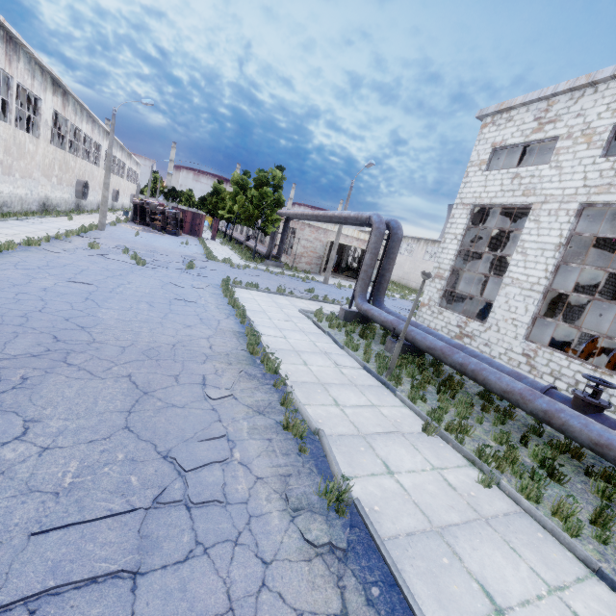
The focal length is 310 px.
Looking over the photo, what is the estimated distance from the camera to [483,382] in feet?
27.2

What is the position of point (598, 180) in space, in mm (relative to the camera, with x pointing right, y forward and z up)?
(9746, 10344, 4283)

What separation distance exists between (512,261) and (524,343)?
11.0 feet

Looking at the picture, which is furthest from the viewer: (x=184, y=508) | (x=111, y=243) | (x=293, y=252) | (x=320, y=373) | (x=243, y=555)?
(x=293, y=252)

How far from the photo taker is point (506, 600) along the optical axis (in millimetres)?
3541

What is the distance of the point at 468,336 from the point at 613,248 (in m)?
16.7

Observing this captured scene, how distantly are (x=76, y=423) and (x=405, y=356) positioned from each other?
377 inches

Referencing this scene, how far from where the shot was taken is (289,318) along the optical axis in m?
13.0

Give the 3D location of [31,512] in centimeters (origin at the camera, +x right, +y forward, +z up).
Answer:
(-283, 315, -209)

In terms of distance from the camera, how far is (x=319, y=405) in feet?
22.0

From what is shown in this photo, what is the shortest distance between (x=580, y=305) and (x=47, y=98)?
41.0m

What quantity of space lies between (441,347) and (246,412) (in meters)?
6.70

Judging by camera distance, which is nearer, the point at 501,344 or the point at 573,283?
the point at 501,344

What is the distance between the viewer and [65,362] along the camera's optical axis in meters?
5.86

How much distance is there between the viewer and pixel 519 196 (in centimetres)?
1270

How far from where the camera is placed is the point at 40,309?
7.80m

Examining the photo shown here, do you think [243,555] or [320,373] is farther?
[320,373]

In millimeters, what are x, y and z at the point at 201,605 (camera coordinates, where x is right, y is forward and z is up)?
(-955, 2766, -2675)

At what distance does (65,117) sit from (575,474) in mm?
38073

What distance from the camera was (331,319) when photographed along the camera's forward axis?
1432 centimetres

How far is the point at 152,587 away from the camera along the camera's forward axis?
110 inches

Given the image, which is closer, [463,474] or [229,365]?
[463,474]

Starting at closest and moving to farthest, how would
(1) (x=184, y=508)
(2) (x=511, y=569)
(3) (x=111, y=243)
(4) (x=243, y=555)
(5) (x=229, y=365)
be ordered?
(4) (x=243, y=555) < (1) (x=184, y=508) < (2) (x=511, y=569) < (5) (x=229, y=365) < (3) (x=111, y=243)
